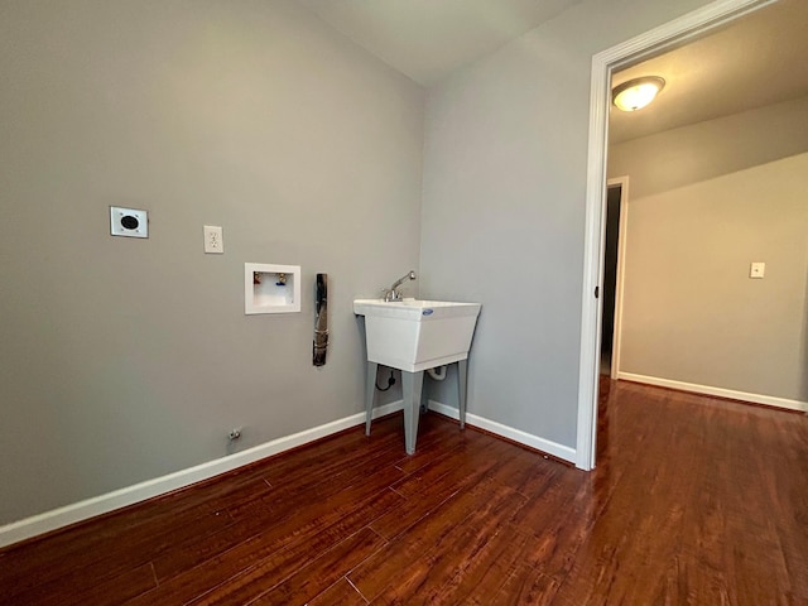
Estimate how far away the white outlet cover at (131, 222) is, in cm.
124.9
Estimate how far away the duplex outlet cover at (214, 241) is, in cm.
145.6
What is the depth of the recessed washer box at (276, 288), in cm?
168.0
